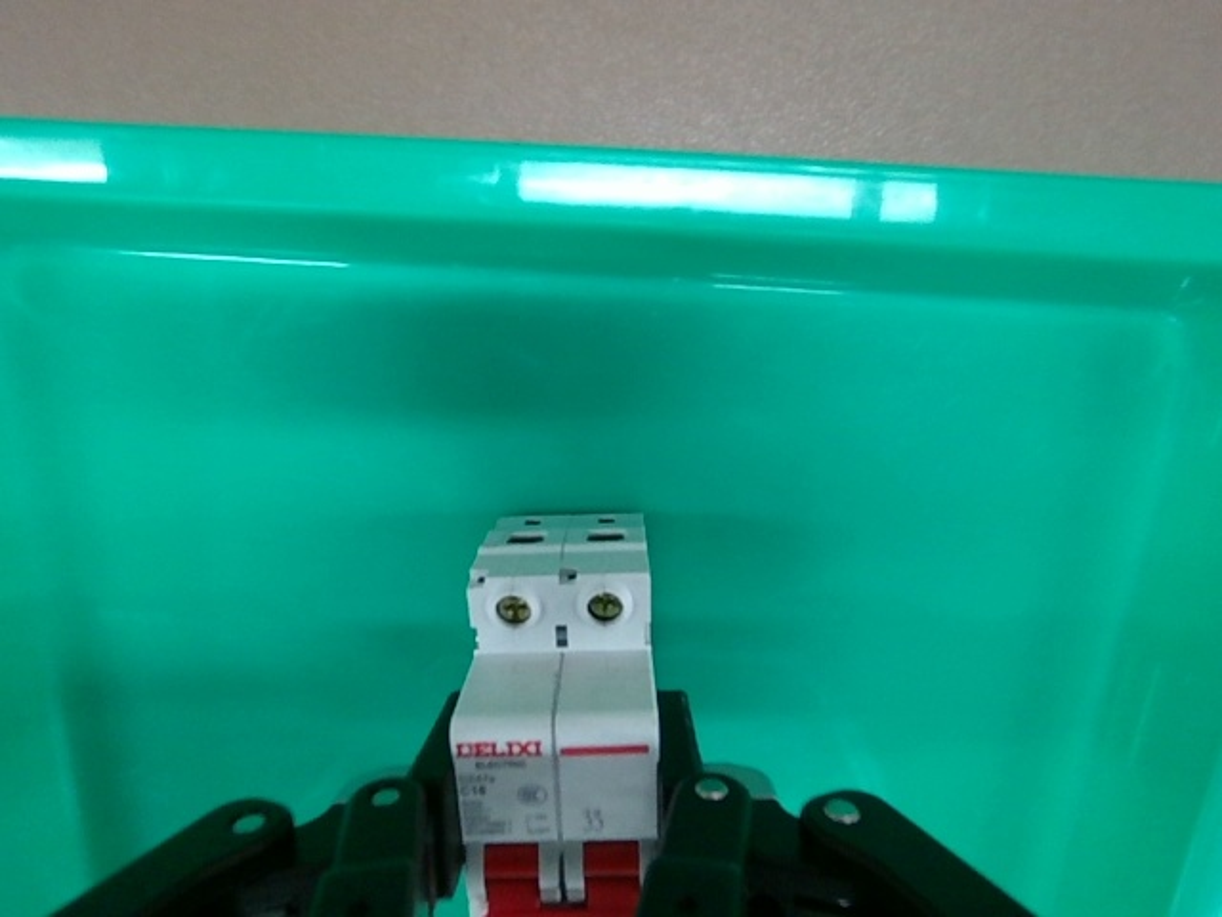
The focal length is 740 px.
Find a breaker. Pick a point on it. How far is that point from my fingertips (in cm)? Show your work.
Where the fingertips would meet: pixel (566, 730), depth ≈ 16.4 cm
Breaker: pixel (554, 726), depth ≈ 13.0 cm
Ahead = object depth − fingertip depth = 13.0 − 16.4 = -3.4 cm
Right of the fingertips ≈ 0.0 cm
Down from the fingertips ≈ -1.3 cm
Distance = √(ahead² + right² + down²) = √((-3.4)² + 0.0² + (-1.3)²) = 3.6 cm
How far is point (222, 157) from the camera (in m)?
0.141
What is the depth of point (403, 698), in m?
0.202
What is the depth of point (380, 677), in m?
0.201
